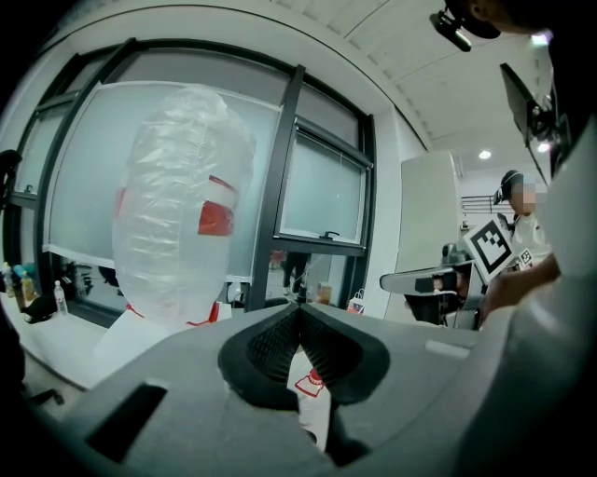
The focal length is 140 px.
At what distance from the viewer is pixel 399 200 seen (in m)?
0.991

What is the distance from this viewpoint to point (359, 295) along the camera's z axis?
47.04 inches

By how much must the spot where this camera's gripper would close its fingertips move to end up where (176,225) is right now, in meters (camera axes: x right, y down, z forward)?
(-0.191, -0.068, 0.061)

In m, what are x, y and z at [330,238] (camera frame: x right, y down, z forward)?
(0.243, 0.027, 1.051)

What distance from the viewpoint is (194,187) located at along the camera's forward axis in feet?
0.603

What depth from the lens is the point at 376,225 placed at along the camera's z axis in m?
1.170

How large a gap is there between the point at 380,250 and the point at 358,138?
1.211 metres

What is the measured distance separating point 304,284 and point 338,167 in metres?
1.052

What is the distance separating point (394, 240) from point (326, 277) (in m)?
0.678

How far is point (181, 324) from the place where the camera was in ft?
0.676

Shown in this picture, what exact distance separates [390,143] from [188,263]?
5.458 ft

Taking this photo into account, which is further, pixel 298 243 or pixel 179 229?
pixel 298 243

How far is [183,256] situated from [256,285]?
0.623 meters

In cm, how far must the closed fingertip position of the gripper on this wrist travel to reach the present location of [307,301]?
125.0

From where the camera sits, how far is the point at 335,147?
3.298 feet

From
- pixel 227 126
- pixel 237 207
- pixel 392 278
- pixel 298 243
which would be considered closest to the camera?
pixel 392 278

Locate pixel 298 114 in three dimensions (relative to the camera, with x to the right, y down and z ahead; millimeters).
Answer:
(-6, -966, 910)

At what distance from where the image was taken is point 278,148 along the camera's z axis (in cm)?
77.3

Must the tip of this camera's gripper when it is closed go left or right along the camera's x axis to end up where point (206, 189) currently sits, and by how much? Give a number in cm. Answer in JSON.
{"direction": "left", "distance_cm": 16.0}

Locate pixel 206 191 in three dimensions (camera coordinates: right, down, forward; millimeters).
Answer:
(-152, -73, 202)

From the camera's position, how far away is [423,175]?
812mm

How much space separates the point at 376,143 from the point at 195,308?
1808 mm

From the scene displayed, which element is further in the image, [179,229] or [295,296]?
[295,296]

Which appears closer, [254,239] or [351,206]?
[254,239]

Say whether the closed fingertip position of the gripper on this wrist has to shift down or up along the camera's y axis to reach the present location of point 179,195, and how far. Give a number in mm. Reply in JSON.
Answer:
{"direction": "up", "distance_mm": 114}

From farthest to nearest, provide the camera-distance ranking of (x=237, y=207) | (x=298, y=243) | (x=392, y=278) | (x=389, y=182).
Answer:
(x=389, y=182) → (x=298, y=243) → (x=237, y=207) → (x=392, y=278)

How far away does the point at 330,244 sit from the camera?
102.2cm
